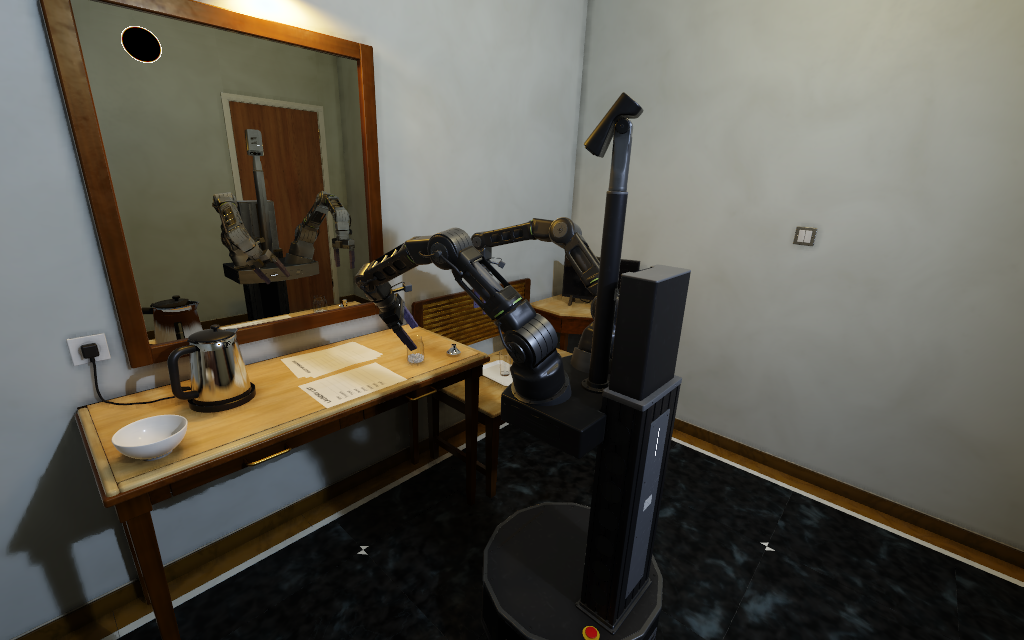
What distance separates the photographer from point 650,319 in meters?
1.00

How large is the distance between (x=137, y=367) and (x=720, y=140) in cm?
263.9

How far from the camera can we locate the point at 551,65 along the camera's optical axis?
250.5 cm

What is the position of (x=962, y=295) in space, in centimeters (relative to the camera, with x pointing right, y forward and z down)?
(182.3, 180.5, -9.9)

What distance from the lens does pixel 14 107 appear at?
1118mm

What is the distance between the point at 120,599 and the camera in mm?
1535

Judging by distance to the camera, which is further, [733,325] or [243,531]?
[733,325]

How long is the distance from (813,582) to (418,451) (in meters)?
1.80

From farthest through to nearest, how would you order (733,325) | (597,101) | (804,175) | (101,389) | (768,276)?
1. (597,101)
2. (733,325)
3. (768,276)
4. (804,175)
5. (101,389)

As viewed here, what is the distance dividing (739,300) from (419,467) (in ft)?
6.26

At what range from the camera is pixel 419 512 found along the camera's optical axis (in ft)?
6.63

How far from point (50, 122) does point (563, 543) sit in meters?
1.94

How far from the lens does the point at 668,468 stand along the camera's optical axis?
2.40m

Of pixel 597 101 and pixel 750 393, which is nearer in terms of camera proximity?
pixel 750 393

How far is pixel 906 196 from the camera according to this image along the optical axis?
6.092 ft

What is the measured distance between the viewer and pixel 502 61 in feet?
7.34

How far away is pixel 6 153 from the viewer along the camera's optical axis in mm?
1126

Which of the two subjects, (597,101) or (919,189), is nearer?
(919,189)

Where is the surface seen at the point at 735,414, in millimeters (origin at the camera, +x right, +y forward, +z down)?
(1262, 2519, 534)

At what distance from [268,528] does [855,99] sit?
3.08m

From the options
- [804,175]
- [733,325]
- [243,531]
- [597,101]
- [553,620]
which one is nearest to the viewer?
[553,620]

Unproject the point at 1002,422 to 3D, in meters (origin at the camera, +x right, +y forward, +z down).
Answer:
(1.983, 1.803, 0.414)

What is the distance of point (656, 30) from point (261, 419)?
2.61m
